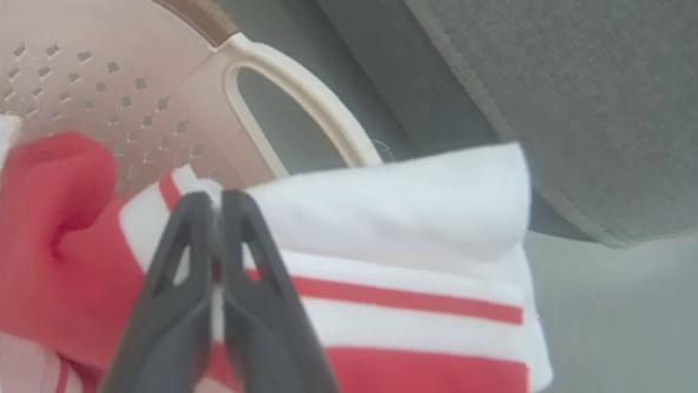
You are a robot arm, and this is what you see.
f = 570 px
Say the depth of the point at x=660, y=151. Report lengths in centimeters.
29.9 cm
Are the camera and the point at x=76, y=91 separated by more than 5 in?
yes
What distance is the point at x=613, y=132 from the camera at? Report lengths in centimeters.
30.1 cm
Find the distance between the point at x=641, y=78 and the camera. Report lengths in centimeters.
28.4 cm
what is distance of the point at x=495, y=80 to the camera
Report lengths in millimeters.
313 mm
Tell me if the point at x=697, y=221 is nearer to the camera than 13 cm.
no
